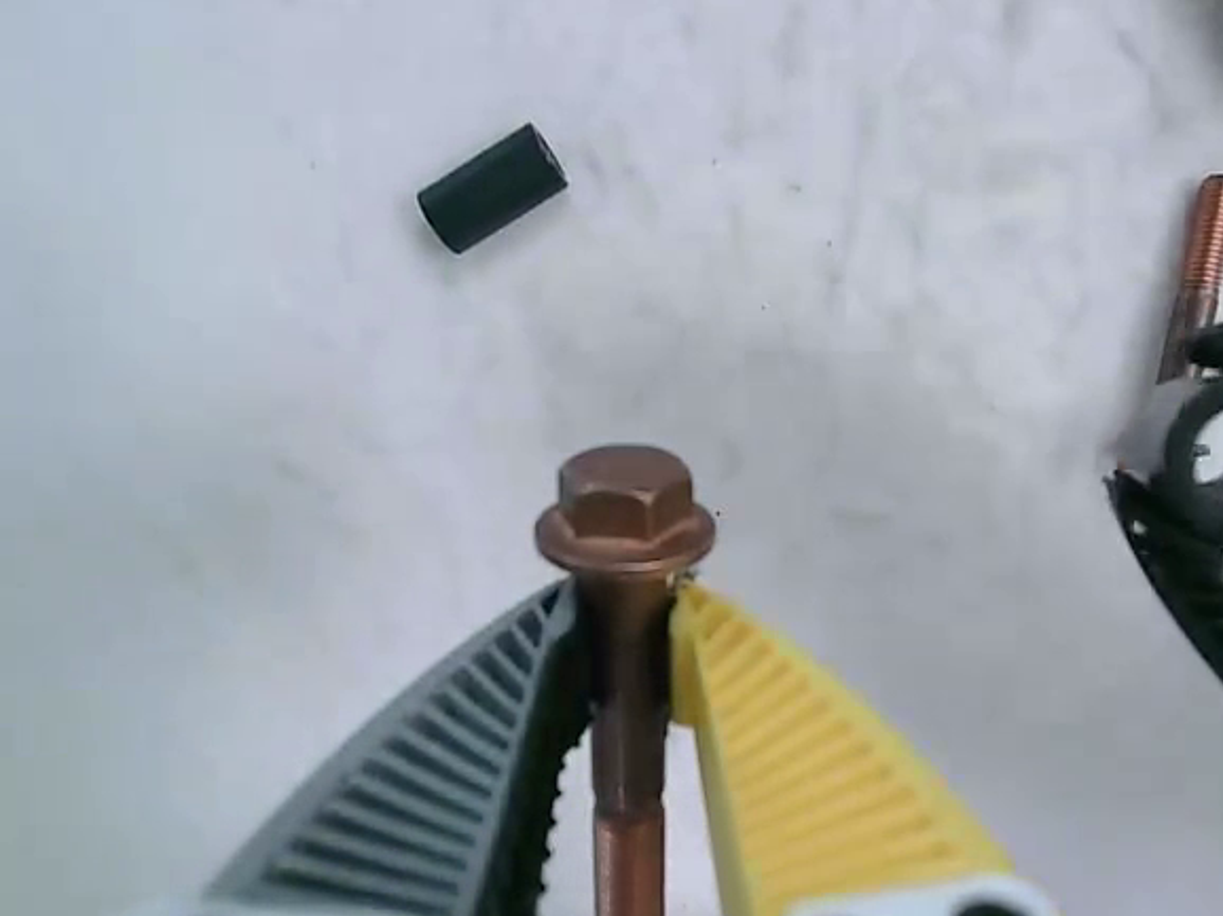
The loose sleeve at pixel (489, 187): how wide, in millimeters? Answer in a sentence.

The real-world width of the loose sleeve at pixel (489, 187) is close to 19 mm.

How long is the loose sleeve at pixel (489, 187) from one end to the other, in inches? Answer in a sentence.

At full length, the loose sleeve at pixel (489, 187) measures close to 1.5 in.

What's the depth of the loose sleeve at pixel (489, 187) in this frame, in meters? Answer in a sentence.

Seen from the camera, the loose sleeve at pixel (489, 187) lies at a depth of 0.253 m.

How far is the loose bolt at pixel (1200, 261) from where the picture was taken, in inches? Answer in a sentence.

The camera is separated from the loose bolt at pixel (1200, 261) by 9.6 in.

